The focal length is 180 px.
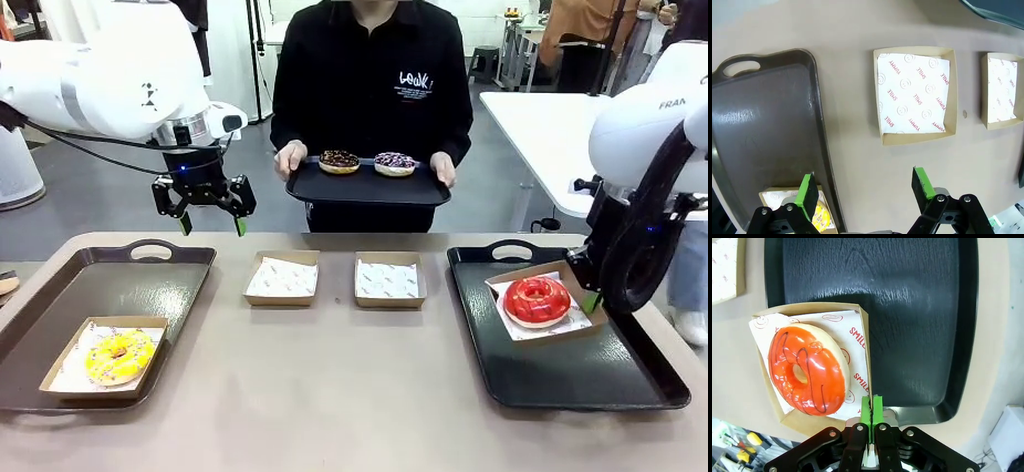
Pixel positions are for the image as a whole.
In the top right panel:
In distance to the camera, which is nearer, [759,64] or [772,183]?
[759,64]

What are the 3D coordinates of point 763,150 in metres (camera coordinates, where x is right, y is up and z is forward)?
(-0.193, -0.059, 0.284)

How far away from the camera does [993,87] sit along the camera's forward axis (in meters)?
0.292

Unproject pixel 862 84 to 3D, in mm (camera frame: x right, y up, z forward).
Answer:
(-8, 54, 275)

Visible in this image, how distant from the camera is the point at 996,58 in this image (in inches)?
10.67

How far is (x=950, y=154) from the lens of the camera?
0.318 meters

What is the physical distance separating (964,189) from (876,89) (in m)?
0.306

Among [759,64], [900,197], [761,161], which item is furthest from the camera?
[900,197]

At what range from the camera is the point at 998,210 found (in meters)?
0.390

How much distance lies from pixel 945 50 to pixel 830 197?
33.4 cm

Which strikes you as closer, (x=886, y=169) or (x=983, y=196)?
(x=886, y=169)

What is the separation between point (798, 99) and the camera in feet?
0.883

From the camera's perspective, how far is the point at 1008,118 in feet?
1.006

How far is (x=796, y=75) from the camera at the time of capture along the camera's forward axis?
261 millimetres

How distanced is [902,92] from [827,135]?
0.468 ft

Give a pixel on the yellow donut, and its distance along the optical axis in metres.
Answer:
[820,214], 0.283 metres

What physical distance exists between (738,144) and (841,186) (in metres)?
0.222

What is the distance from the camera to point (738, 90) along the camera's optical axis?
25.7 centimetres
